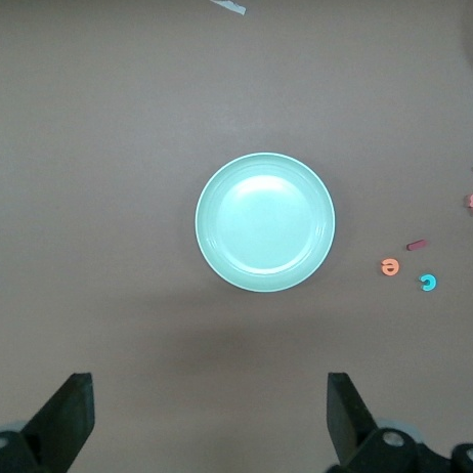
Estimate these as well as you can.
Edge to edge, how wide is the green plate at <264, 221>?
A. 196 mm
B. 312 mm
A
